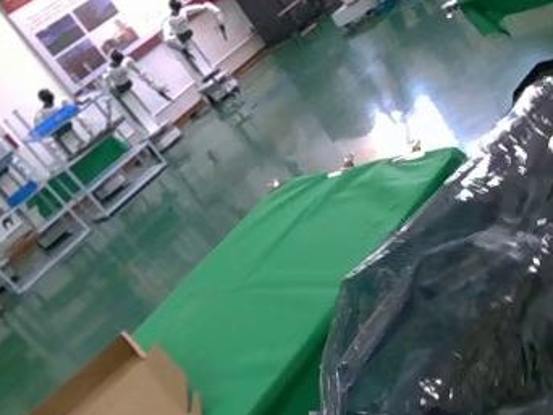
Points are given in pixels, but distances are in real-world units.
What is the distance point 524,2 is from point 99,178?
17.918 feet

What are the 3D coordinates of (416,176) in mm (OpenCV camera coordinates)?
(246, -54, 1105)

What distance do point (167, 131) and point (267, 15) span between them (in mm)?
1930

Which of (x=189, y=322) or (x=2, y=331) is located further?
(x=2, y=331)

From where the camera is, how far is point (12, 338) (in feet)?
17.53

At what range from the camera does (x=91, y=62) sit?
7694 millimetres

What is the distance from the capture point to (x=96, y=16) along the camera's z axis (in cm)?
775.7

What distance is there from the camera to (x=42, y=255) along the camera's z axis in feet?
21.98

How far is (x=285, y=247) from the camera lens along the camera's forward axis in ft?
3.97

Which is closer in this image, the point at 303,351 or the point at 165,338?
the point at 303,351

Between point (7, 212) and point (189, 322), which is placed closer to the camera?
point (189, 322)

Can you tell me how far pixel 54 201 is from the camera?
660.8 cm

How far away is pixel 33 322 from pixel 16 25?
12.461ft

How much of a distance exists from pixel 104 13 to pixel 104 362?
7348mm

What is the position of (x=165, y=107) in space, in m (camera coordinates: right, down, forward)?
(-1.334, -1.214, 7.741)

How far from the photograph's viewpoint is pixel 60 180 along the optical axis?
6.52m

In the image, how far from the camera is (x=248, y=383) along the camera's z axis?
0.90 meters

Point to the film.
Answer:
(439, 335)
